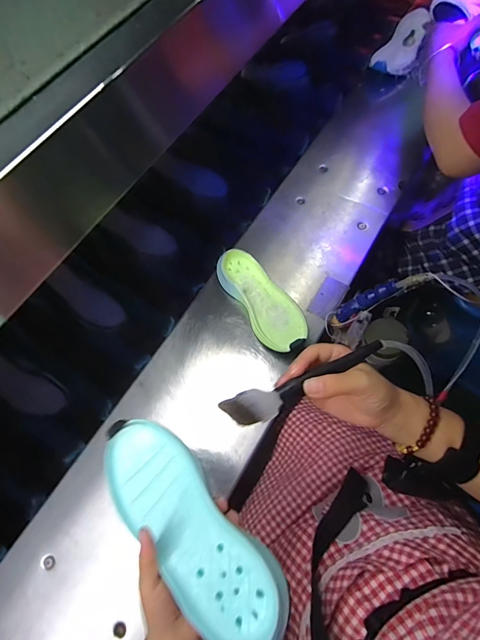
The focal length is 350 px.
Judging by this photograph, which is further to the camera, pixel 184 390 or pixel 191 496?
pixel 184 390

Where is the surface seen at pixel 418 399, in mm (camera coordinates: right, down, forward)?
(174, 77, 341)

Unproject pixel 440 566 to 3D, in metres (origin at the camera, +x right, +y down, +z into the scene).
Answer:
(0.212, 0.260, 0.369)

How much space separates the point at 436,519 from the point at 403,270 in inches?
29.30

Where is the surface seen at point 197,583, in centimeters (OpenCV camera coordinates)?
(-3.7, 23.1, 30.7)

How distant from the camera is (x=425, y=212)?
34.36 inches

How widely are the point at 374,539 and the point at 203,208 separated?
707 millimetres

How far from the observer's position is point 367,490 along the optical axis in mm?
486

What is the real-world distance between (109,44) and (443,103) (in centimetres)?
55.5

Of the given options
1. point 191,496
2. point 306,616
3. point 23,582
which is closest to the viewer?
point 191,496

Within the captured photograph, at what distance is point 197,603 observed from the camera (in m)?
0.29

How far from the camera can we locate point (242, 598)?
0.29 meters

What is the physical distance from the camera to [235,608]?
29.3 centimetres

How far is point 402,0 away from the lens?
114.7 centimetres

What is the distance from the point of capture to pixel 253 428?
586 mm

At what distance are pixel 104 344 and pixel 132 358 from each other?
0.202 feet

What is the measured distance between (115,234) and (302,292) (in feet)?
1.40

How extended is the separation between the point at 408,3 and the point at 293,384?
1.45m

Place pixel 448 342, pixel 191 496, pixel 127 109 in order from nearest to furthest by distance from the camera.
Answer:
1. pixel 191 496
2. pixel 127 109
3. pixel 448 342

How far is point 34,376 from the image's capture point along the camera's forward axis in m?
0.65

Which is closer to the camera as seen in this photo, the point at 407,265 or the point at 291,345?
the point at 291,345

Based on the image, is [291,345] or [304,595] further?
[291,345]

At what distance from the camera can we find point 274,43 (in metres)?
1.12
